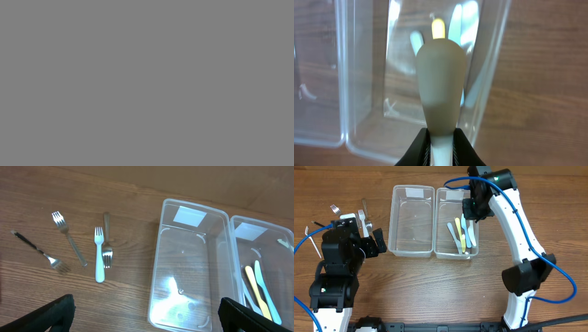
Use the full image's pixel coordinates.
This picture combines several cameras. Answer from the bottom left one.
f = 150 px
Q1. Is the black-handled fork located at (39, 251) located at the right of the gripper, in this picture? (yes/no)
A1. no

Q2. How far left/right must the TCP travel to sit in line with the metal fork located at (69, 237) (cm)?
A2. 21.7 centimetres left

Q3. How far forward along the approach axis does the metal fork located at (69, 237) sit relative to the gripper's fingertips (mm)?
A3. 311 millimetres

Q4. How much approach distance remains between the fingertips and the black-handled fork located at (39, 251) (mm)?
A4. 265 millimetres

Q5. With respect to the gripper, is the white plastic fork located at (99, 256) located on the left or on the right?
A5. left

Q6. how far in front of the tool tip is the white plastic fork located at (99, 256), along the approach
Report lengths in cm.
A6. 27.3 centimetres

